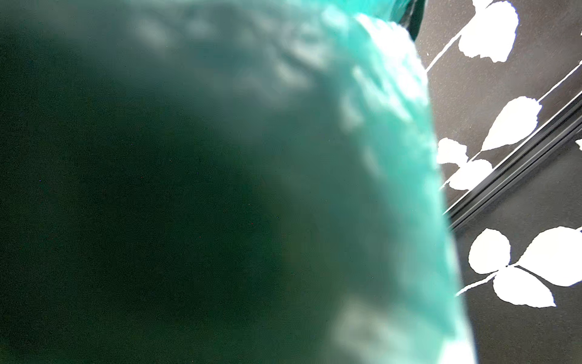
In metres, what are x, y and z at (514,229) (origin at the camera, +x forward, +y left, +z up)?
(0.391, -0.435, -0.075)

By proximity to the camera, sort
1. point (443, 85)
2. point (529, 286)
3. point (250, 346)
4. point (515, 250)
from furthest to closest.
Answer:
1. point (515, 250)
2. point (529, 286)
3. point (443, 85)
4. point (250, 346)

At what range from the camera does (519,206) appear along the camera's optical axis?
395 mm

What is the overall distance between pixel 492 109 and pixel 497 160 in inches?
4.71

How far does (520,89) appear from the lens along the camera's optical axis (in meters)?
0.34

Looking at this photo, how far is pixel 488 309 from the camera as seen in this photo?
382mm

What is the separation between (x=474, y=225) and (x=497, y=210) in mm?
48

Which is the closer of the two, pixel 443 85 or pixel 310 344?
pixel 310 344

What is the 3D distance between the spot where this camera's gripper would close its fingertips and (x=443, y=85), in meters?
0.38

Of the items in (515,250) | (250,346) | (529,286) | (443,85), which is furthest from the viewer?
(515,250)

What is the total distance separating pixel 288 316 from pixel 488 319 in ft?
1.80

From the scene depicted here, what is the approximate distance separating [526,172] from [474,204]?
0.10 meters

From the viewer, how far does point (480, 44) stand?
29.0 cm

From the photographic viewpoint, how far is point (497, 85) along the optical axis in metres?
0.33

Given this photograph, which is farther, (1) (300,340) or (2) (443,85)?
(2) (443,85)

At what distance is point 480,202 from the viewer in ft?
1.44

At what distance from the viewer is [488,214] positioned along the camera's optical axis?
1.415 ft

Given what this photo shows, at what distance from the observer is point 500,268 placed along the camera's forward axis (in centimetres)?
38.8

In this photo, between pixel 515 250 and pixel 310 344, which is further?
pixel 515 250

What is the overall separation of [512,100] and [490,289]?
0.32m

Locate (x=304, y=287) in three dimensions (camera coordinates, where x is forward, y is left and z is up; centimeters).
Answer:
(3.4, -0.3, -1.6)

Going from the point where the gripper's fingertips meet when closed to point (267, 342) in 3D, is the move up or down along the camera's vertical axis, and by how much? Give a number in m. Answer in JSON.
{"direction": "up", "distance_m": 0.029}

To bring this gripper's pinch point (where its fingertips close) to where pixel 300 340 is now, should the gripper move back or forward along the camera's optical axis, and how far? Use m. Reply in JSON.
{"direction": "back", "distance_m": 0.063}

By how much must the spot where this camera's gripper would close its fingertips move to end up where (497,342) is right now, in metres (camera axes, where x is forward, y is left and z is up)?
(0.264, -0.370, -0.204)

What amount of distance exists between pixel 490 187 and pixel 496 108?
16.2 cm

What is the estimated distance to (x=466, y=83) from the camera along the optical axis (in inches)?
12.53

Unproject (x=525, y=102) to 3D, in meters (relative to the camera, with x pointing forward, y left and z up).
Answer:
(0.349, -0.408, 0.136)
